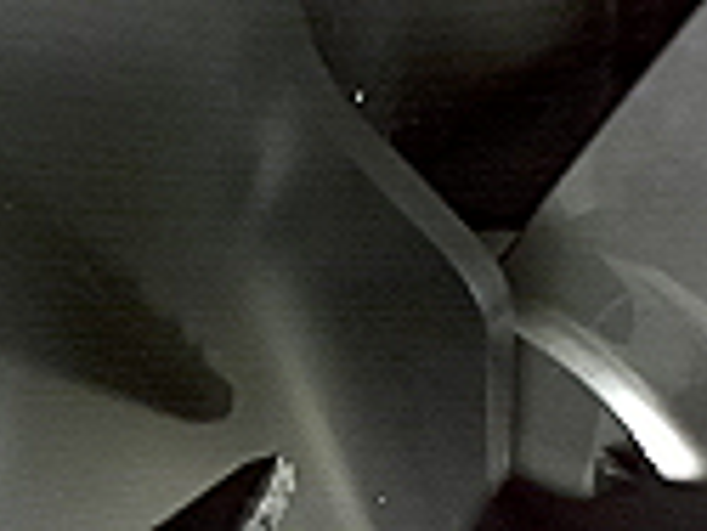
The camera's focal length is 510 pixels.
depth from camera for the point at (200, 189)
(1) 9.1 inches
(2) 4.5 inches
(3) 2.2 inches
(2)
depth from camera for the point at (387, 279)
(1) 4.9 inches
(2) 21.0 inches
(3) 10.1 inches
(1)
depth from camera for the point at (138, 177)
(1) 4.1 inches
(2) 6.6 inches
(1)
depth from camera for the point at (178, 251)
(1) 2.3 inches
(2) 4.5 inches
(2)
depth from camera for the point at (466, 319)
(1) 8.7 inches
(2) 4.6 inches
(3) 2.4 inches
(2)
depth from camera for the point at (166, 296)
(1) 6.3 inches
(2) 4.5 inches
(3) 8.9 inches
(2)
